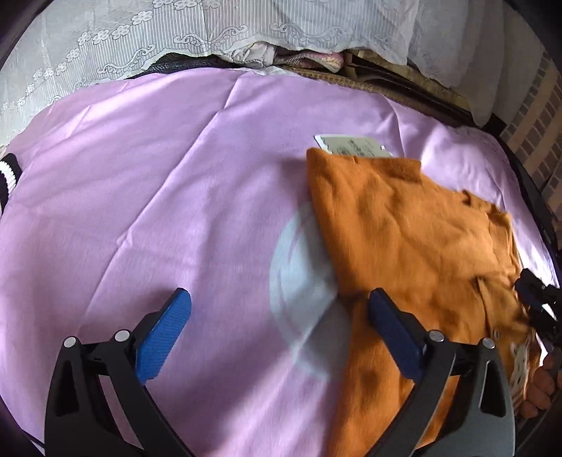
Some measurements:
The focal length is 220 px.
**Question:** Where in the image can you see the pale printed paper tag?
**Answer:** x=355, y=146

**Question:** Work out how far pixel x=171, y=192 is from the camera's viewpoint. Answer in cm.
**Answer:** about 15.8 centimetres

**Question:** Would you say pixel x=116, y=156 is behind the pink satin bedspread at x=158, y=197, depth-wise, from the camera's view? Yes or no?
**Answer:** yes

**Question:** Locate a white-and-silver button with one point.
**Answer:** not in the image

